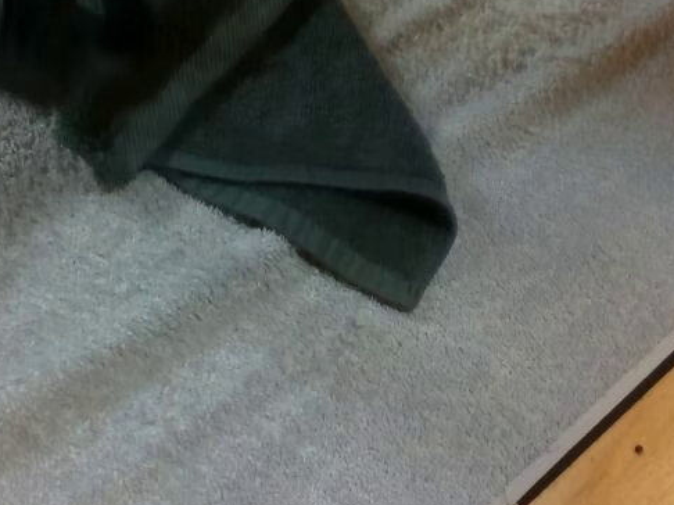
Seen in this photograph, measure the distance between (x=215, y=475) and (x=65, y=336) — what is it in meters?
0.078

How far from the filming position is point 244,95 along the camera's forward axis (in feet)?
1.242

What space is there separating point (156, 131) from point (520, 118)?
0.172 meters

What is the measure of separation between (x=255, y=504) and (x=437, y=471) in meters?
0.074

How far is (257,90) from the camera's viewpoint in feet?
1.249

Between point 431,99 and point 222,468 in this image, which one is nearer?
point 222,468

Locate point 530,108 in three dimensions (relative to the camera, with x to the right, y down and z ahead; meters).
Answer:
(0.093, -0.069, 0.414)

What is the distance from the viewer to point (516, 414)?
0.351m

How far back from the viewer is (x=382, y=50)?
1.337 feet

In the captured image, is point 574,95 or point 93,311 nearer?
point 93,311

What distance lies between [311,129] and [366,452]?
14.5cm

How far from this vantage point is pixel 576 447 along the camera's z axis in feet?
1.147

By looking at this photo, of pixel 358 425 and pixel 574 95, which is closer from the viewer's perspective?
pixel 358 425

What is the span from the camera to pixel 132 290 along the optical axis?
0.336 metres

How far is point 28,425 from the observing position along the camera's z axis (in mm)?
307

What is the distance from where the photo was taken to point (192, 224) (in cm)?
35.2

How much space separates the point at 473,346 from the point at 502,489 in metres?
0.060

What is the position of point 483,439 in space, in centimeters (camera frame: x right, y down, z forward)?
(6.0, 7.6, 34.4)

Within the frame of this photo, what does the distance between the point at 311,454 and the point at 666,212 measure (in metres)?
0.210

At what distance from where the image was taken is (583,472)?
0.346 metres

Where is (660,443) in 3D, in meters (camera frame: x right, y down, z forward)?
(0.138, 0.081, 0.359)
